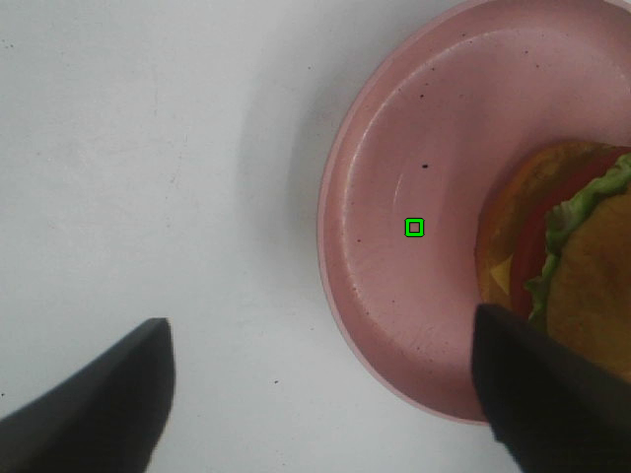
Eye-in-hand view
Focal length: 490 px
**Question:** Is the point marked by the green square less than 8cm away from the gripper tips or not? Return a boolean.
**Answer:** false

